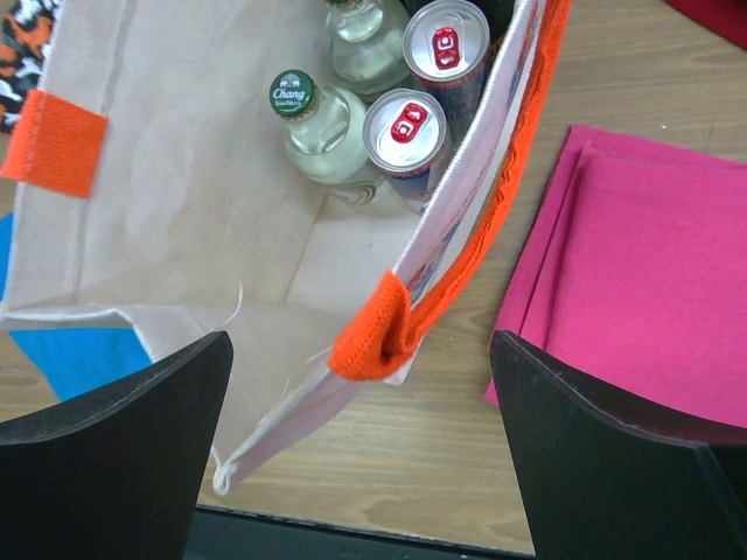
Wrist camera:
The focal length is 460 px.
Q: Suppose a robot must pull the bag at pixel (169,222), not push it, so it ends up further off-centre in the image. Which side of the bag at pixel (169,222) should the gripper hold, right or left?
A: Left
Q: Which way must the camera pan, left or right, for the bag at pixel (169,222) to leave the frame without ever passing the middle?
A: Right
Q: If a spotlight crossed the photo starting at the right edge, would it light the pink cloth at pixel (564,271) before or after lighting the centre?
A: Before
Q: If someone blew on the pink cloth at pixel (564,271) from the side facing the middle of the photo, which way would it drift in the image, left or right?
A: Right
Q: If the picture loses rows of pixels from its bottom, does the orange handle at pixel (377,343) outlast the bottle at pixel (322,117)?
A: No
Q: Comparing closeness to the camera, which of these claims is a mistake: the bottle at pixel (322,117) is nearer or the orange handle is nearer?
A: The bottle is nearer
